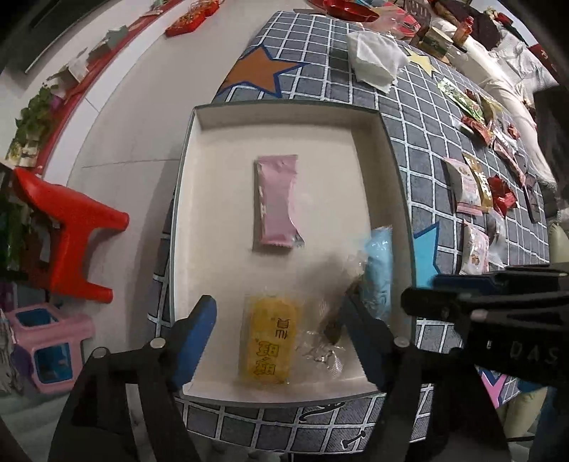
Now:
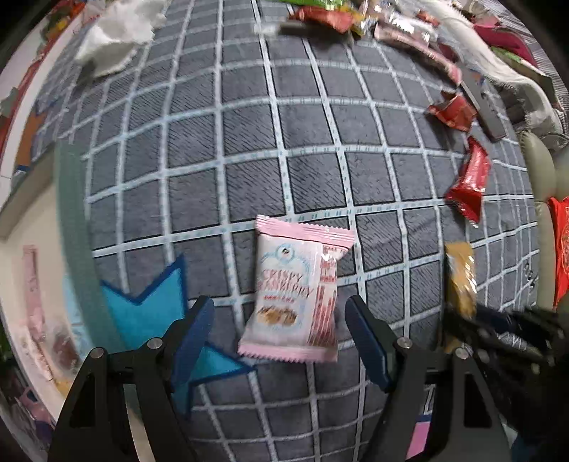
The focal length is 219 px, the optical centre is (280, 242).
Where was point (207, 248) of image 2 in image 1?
[448, 223]
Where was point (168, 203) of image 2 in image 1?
[434, 195]
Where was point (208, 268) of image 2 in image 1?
[447, 233]
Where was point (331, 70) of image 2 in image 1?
[480, 165]
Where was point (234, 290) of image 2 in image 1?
[454, 247]
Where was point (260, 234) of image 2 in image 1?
[467, 226]
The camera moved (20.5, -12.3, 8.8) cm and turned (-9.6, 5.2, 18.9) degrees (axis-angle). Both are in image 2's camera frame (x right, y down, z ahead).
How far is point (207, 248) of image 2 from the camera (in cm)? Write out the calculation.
Same point in image 1: (448, 223)
Lens distortion: too large to triangulate
Estimated depth ≈ 12.5 cm
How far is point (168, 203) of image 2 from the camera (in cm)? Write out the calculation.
Same point in image 1: (434, 195)
Lens distortion: too large to triangulate
Estimated depth ≈ 12.4 cm
